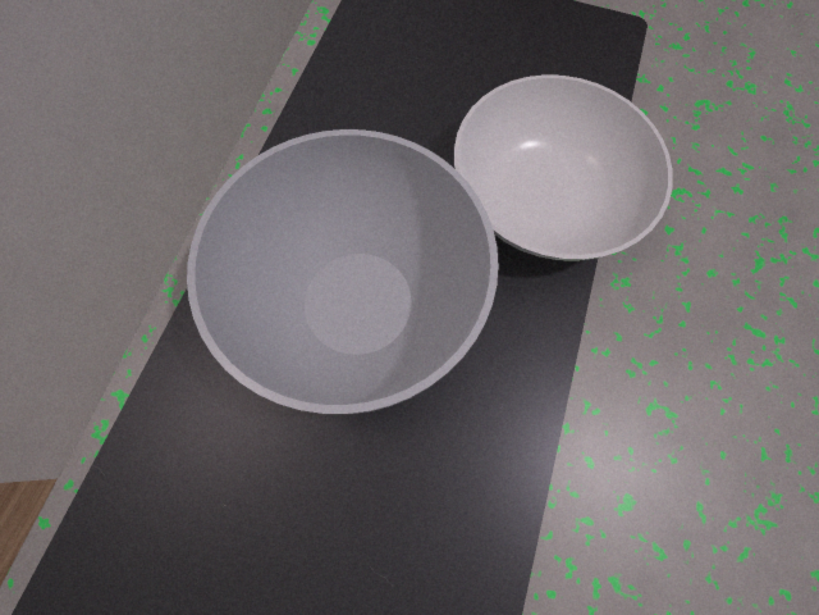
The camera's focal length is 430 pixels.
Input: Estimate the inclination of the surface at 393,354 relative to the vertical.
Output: Approx. 45°
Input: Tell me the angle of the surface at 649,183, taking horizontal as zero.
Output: Approx. 61°
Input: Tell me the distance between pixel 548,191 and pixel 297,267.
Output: Approx. 7.7 inches
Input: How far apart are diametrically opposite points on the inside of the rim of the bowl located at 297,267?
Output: Approx. 6.1 inches
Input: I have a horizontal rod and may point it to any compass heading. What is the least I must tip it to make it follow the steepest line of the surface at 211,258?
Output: Approx. 80°
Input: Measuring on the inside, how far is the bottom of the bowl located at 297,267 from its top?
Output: Approx. 2.9 inches
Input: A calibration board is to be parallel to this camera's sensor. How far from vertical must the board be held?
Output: Approx. 71°
